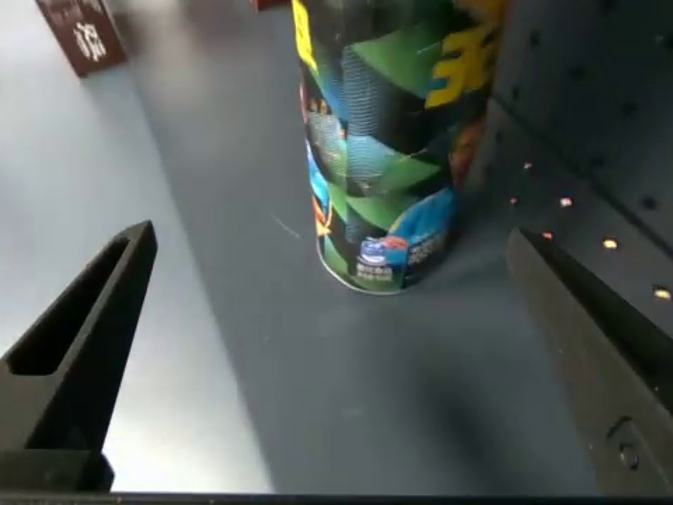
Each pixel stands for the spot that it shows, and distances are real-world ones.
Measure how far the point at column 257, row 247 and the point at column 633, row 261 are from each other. Roughly 0.178 m.
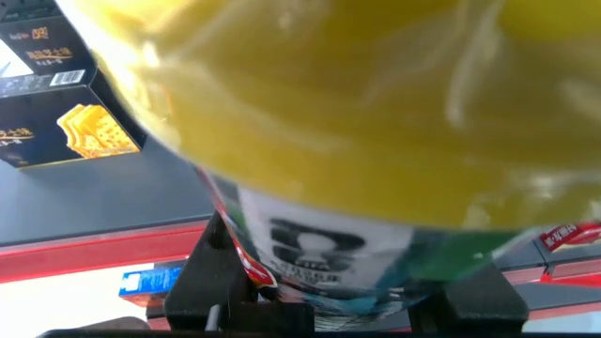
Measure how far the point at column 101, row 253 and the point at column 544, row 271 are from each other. Roughly 0.788 m.
